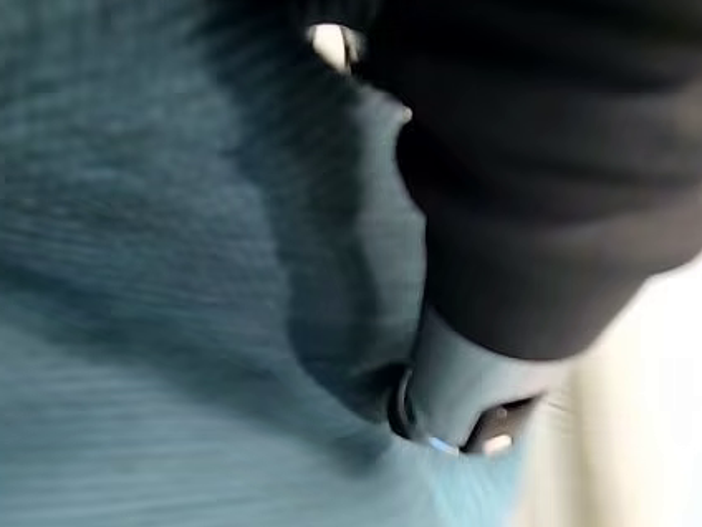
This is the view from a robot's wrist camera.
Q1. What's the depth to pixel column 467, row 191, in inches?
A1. 3.5

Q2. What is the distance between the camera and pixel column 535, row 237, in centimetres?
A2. 9.2

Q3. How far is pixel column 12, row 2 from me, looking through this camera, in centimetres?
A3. 9.7

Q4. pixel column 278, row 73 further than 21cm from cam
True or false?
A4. false

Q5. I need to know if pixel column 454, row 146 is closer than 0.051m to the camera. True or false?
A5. false

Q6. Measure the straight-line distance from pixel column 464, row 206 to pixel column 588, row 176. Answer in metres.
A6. 0.020

